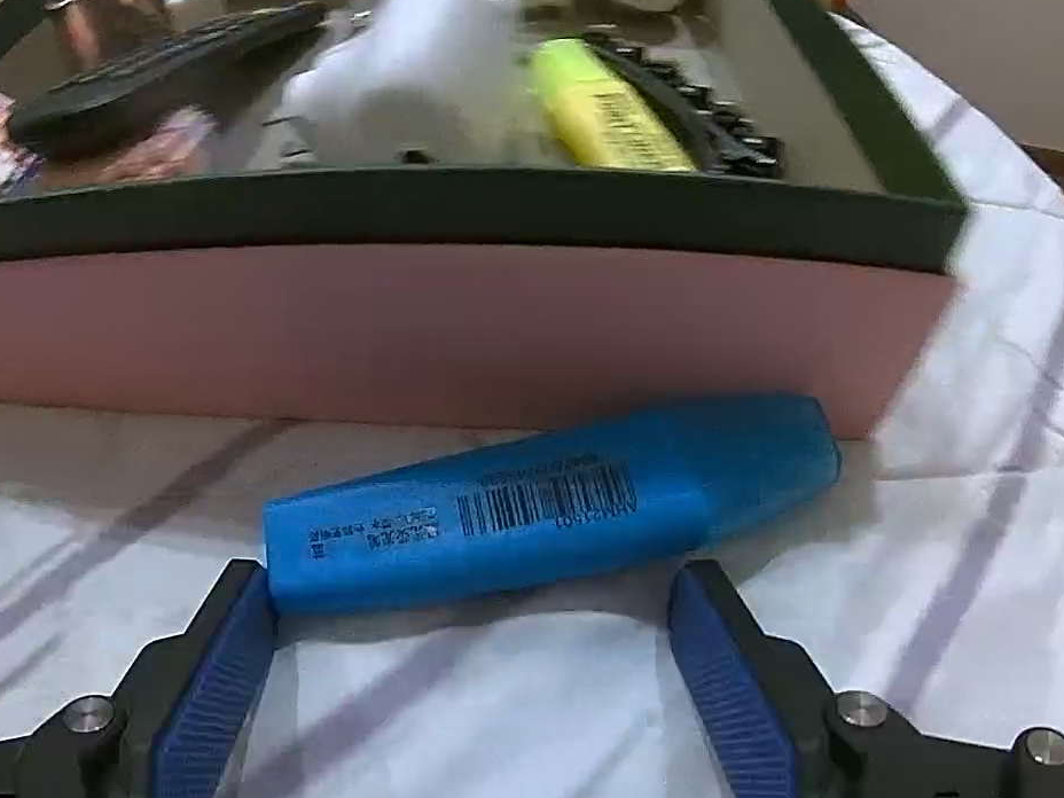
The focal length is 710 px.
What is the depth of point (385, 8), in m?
0.149
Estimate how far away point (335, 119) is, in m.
0.151
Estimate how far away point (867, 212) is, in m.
0.092
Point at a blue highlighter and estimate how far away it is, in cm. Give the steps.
Pixel: (651, 485)
Endpoints: (534, 437), (567, 578)
Span in pixels = √((567 - 534)² + (578 - 437)²) = 145 px
Real span ≈ 2.4 cm
Distance from the camera = focal length · real span / span in pixels = 710 · 2.4 / 145 = 11.8 cm
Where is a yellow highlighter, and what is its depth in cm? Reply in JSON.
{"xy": [600, 117], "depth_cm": 17.5}
